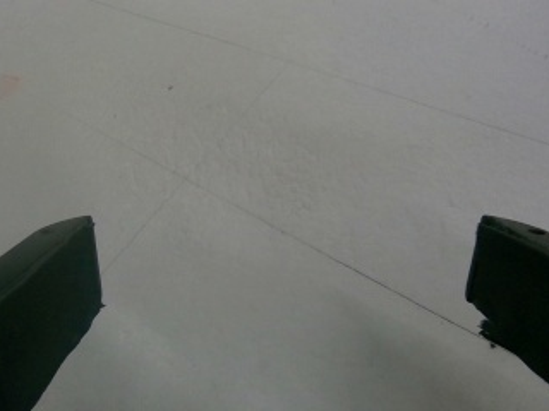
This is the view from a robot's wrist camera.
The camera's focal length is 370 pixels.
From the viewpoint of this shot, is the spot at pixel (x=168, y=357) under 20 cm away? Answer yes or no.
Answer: yes
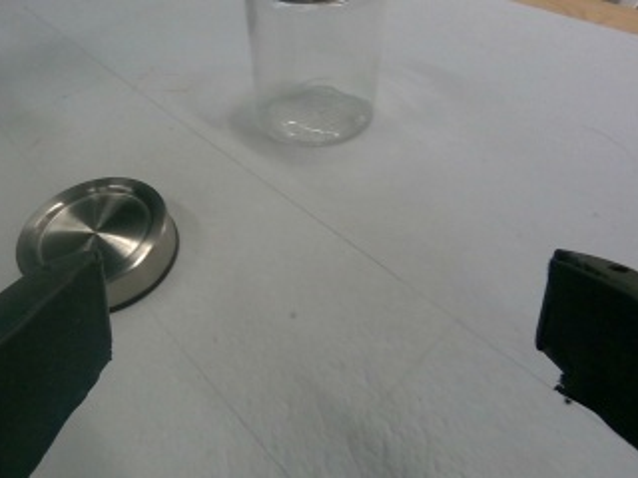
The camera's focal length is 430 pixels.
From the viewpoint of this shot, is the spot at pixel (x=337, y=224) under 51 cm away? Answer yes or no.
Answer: yes
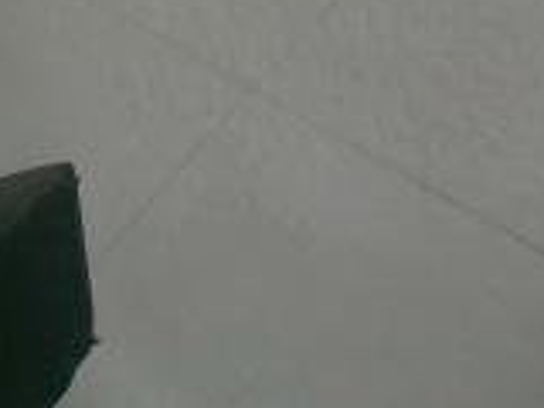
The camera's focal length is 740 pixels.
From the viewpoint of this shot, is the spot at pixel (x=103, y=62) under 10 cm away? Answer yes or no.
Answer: no
